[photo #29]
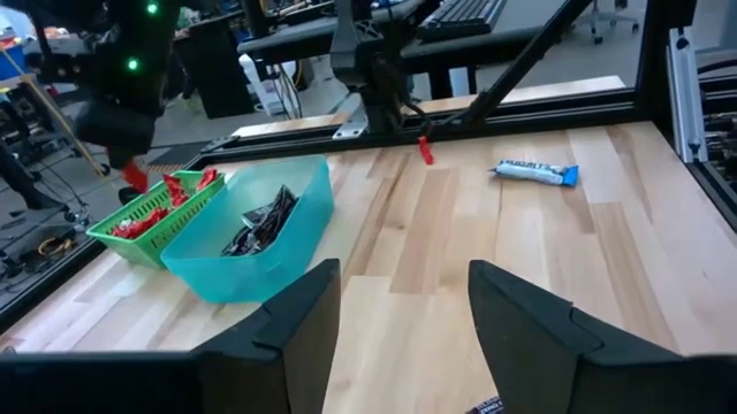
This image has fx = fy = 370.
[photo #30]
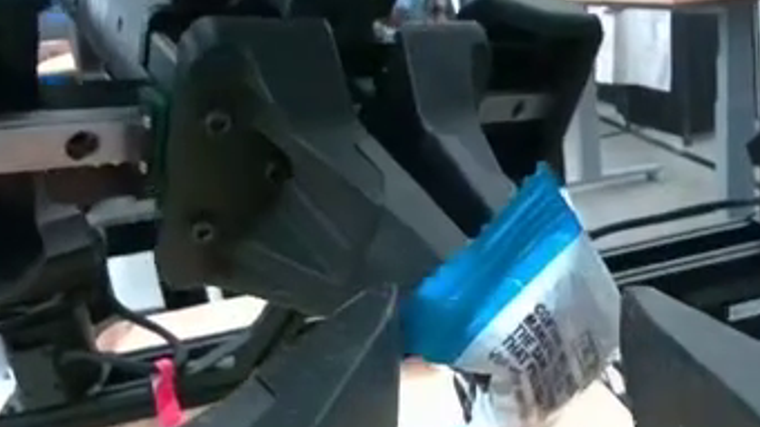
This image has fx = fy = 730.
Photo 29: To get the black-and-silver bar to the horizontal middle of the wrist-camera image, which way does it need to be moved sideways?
left
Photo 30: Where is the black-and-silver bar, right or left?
left
